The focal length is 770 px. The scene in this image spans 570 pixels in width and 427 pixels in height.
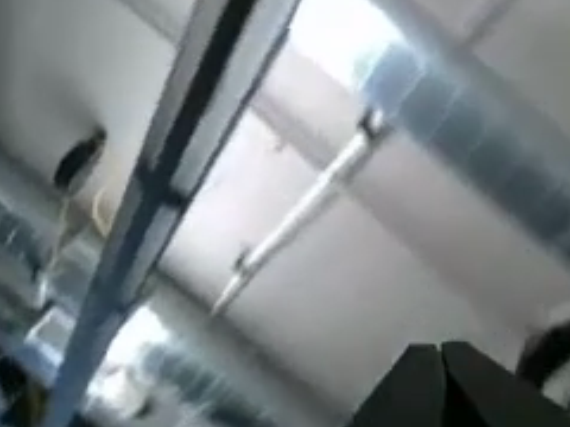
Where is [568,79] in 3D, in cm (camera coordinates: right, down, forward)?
(55.7, -26.3, 146.6)

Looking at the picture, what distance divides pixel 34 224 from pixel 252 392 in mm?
1027

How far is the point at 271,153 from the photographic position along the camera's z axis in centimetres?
216.5

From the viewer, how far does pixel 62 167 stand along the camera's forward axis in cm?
275.1

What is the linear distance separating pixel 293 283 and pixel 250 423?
2.701 feet

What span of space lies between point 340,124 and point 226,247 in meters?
0.740

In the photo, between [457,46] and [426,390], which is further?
[457,46]

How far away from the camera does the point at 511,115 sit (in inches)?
60.43

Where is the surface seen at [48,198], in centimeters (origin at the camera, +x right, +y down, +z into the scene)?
(-88.1, -5.6, 300.1)

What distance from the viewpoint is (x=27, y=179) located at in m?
2.993

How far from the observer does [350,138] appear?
201.5cm

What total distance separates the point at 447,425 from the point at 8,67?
265.9 centimetres

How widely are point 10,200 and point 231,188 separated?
102.2 centimetres

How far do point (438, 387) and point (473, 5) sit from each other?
58.33 inches

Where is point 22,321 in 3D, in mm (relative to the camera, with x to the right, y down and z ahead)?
(-1131, 473, 3453)

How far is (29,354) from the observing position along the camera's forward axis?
355.6cm

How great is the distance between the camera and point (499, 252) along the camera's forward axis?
202.2 cm

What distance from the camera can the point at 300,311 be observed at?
2.595m

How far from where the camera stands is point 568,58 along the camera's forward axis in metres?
1.436
